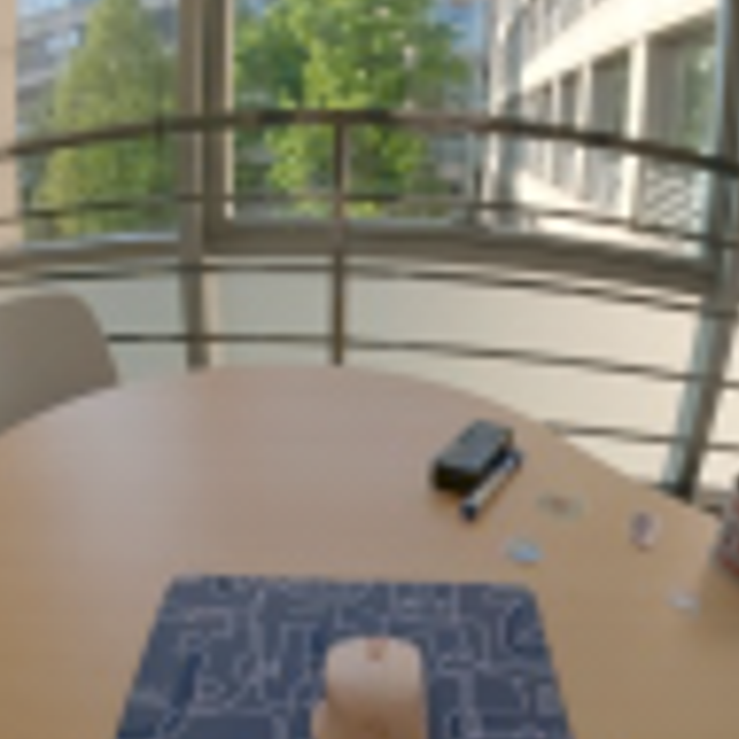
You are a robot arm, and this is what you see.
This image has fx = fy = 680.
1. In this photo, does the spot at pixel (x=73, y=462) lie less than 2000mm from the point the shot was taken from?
yes
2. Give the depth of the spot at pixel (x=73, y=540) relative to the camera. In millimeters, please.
roughly 590mm
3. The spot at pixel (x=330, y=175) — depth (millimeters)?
roughly 1788mm
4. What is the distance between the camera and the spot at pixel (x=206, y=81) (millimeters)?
roughly 1797mm
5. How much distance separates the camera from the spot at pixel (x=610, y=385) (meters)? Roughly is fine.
roughly 1.96m
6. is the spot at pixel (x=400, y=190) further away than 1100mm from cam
yes
